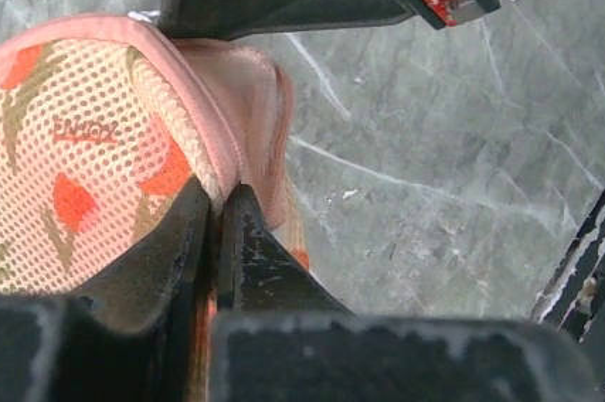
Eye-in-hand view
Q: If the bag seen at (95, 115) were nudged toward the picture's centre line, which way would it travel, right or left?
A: Right.
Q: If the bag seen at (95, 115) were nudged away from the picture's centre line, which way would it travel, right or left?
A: Left.
